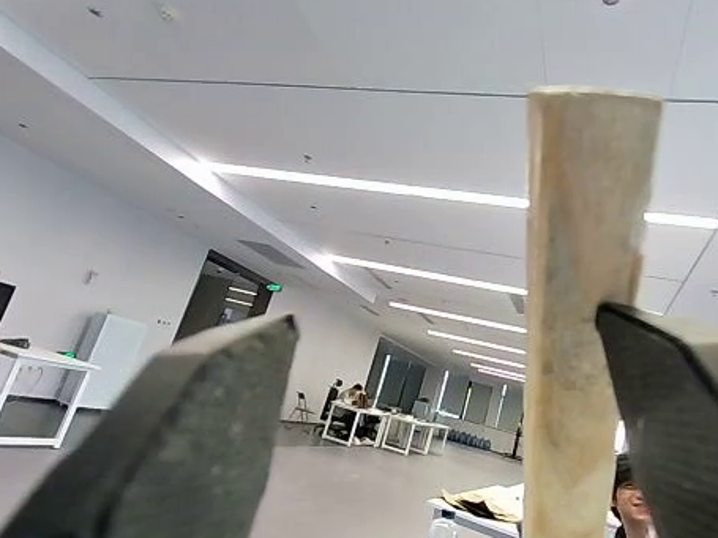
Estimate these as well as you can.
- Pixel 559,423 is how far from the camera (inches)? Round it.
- About 4 inches from the camera.
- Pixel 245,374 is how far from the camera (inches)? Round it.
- About 3 inches from the camera.
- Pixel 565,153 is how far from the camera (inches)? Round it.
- About 4 inches from the camera.
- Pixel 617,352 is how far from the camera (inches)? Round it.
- About 3 inches from the camera.
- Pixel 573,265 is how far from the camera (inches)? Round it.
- About 4 inches from the camera.
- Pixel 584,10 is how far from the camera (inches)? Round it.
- About 71 inches from the camera.
